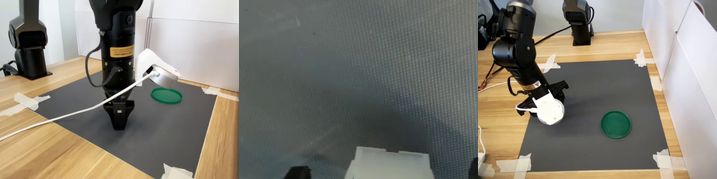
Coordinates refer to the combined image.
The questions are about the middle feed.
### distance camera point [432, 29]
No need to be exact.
Roughly 11 cm

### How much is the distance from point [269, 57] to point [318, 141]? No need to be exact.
Roughly 3 cm

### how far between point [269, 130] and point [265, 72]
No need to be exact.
Roughly 2 cm

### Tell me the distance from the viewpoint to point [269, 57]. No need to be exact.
Roughly 12 cm

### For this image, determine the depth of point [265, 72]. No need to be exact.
Roughly 12 cm

